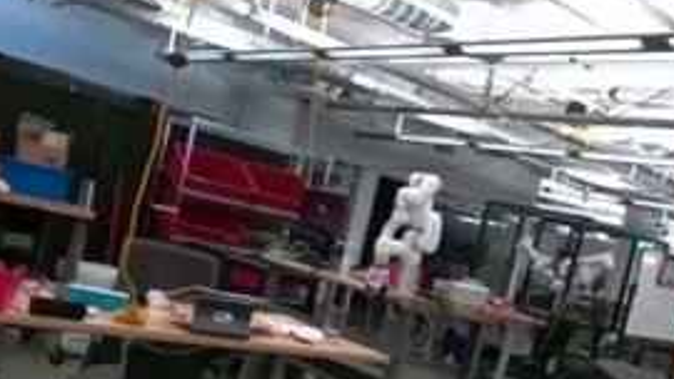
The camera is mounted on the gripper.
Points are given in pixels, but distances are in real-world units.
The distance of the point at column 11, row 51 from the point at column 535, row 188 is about 3.52m.
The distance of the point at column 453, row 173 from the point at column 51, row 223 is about 2.71m.
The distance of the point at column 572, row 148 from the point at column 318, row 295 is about 2.18m.
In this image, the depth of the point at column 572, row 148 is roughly 5.45m.
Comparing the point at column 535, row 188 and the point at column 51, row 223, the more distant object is the point at column 535, row 188.
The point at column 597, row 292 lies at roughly 5.42m from the camera.
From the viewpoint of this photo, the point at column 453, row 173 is 5.65m away.
